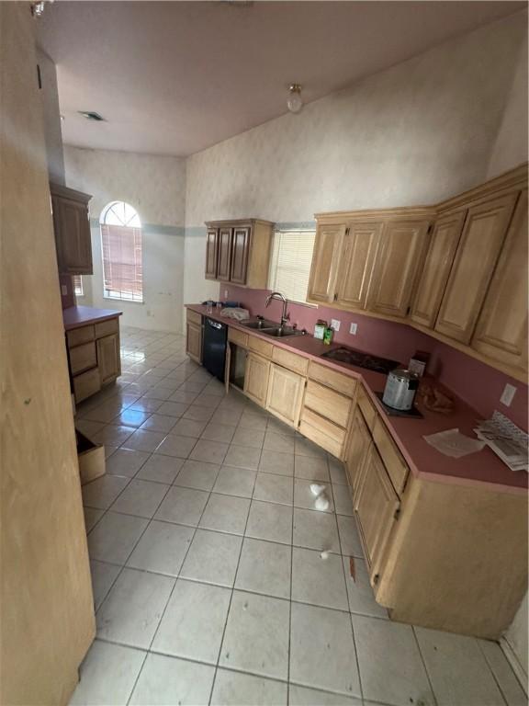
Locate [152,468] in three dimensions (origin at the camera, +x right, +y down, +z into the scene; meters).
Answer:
(-0.92, 0.95, 2.30)

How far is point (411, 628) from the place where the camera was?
4.72 ft

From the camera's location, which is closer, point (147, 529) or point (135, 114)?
point (147, 529)

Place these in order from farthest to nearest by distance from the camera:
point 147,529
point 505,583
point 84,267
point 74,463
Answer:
point 84,267 → point 147,529 → point 505,583 → point 74,463

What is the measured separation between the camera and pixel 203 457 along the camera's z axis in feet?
8.15

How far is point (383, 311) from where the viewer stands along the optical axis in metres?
2.30

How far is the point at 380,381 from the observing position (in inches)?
83.0

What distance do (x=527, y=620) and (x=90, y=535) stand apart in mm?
2320

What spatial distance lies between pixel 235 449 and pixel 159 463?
2.20 ft

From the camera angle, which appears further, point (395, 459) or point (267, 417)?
point (267, 417)

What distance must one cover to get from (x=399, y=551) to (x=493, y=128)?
8.65ft

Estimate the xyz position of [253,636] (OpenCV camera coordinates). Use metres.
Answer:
(-0.05, 1.36, 1.34)

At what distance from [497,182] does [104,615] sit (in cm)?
285

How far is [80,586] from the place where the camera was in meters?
1.10

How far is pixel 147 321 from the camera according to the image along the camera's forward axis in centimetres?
620

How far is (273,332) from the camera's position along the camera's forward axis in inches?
137

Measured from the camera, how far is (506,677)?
1.29 m

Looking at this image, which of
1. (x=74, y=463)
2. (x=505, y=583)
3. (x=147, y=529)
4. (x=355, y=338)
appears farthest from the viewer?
(x=355, y=338)

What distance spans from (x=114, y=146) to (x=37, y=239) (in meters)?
5.91

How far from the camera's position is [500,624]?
138 centimetres

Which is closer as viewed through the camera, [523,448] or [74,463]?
[74,463]

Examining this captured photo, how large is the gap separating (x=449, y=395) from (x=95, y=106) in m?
5.14

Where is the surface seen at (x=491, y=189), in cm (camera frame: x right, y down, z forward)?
(115, -82, 141)
